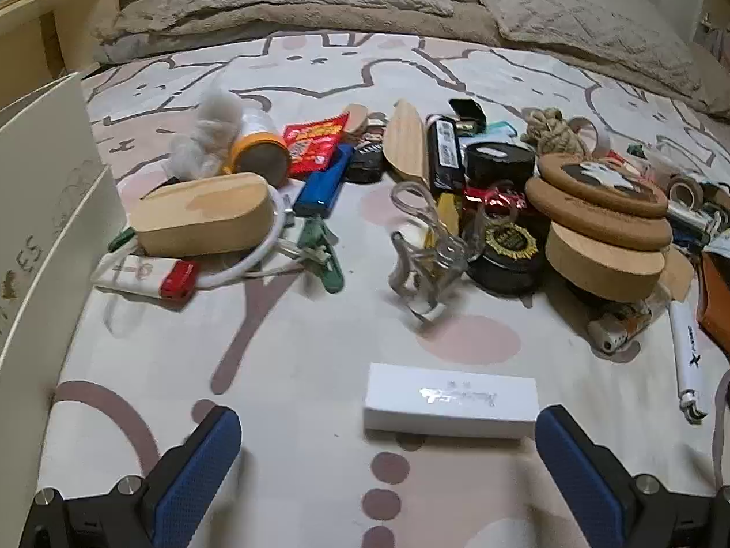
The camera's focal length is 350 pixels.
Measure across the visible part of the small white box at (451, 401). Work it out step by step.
Physical span ~ 2.5 cm
Edges: (449, 437), (454, 370)
Span in the image = sqrt((454 - 449)**2 + (437 - 370)**2) = 67 px
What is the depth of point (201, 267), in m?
0.175
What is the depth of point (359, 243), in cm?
19.6
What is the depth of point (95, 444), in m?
0.110
